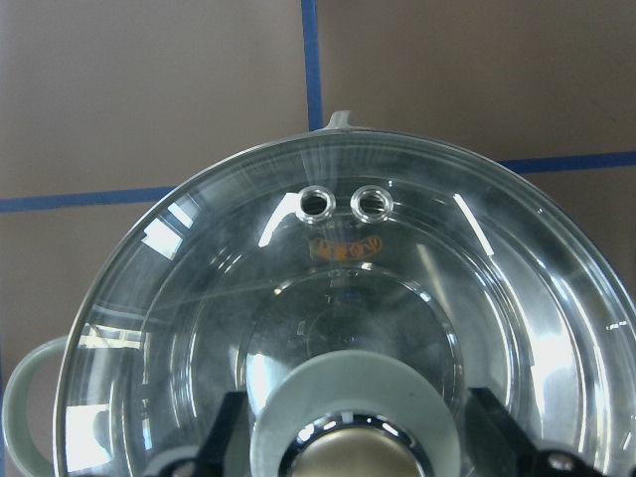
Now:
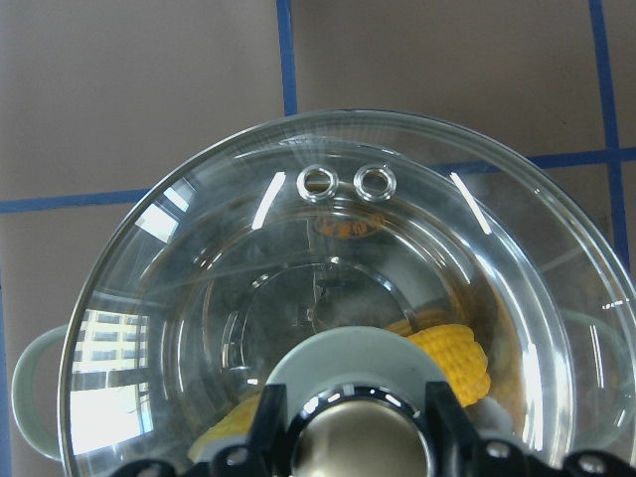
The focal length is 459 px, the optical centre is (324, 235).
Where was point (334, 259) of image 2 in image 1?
[365, 266]
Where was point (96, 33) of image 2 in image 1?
[106, 20]
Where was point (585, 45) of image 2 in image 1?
out of view
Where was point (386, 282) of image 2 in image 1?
[422, 293]
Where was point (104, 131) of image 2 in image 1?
[112, 125]
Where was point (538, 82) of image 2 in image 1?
[585, 76]
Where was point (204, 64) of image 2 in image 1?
[221, 53]
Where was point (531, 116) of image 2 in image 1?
[578, 112]
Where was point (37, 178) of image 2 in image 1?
[39, 175]
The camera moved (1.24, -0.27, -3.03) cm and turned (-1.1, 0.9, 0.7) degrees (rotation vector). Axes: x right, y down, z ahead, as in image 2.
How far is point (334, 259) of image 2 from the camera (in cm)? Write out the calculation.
In image 1: (365, 266)
Lens distortion: small
Corrected for the turn = (365, 266) rotated by (1.1, -0.9, -0.7) degrees = (358, 257)
Shift in x = 358 - 334 = 24 px
Pixels from centre = 358 - 324 = 34 px
Depth = (focal length * move right - pixels from centre * move ahead) / shift = (459 * 1.24 - 34 * (-3.03)) / 24 = (569.16 - (-103.02)) / 24 = 672.18 / 24 = 28.0 cm
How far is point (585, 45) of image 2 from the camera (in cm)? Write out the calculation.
In image 1: out of view, so can't triangulate
Depth by eye: about 34.4 cm
